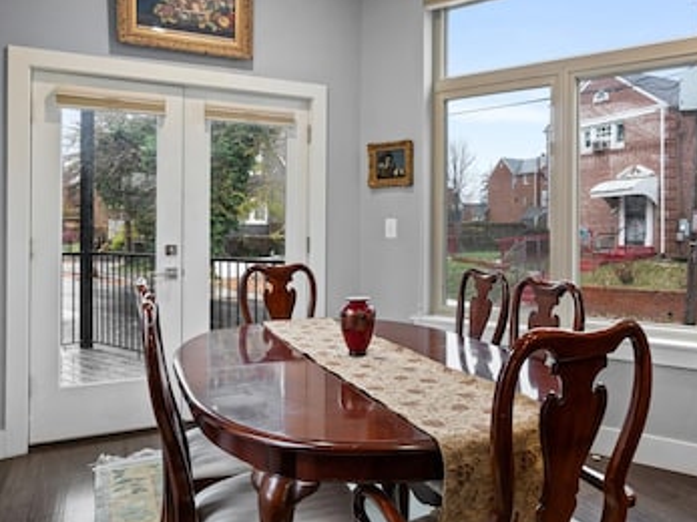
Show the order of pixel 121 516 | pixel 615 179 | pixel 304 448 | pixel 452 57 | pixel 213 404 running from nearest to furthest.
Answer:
pixel 304 448, pixel 213 404, pixel 121 516, pixel 615 179, pixel 452 57

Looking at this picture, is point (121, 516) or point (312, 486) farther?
point (121, 516)

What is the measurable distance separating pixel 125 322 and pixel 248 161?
118cm

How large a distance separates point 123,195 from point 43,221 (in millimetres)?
415

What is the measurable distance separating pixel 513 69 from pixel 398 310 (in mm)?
1658

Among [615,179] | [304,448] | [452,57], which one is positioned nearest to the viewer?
[304,448]

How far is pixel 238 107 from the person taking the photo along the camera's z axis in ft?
13.4

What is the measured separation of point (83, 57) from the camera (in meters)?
3.68

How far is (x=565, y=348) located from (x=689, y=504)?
2.09m

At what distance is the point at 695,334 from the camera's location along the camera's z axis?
305cm

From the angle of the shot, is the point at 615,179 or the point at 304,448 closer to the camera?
the point at 304,448

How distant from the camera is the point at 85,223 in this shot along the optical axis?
379 cm

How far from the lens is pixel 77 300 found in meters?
3.79

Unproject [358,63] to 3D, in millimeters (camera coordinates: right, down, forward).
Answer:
(79, -1343, 4423)

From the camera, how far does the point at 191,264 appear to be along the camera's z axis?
13.2 feet

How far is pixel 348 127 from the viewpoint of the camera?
4412 millimetres

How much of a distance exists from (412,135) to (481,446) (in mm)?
3032

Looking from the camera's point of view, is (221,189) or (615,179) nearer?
(615,179)

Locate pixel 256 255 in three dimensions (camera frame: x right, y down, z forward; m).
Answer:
(-0.56, -0.04, 4.24)

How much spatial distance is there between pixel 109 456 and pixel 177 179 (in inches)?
60.3

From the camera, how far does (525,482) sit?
1.41 meters

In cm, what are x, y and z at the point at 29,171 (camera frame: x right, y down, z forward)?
(-163, -47, 362)

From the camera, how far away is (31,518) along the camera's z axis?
2820 millimetres
